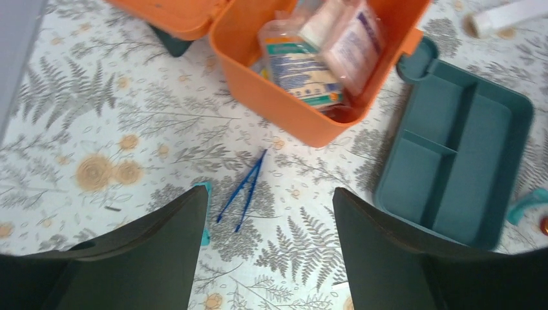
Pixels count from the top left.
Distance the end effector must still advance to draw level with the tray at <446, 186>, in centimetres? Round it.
11 centimeters.
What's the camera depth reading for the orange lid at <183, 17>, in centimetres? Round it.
27 centimeters.
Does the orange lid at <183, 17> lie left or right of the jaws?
Left.
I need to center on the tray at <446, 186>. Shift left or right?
Right.
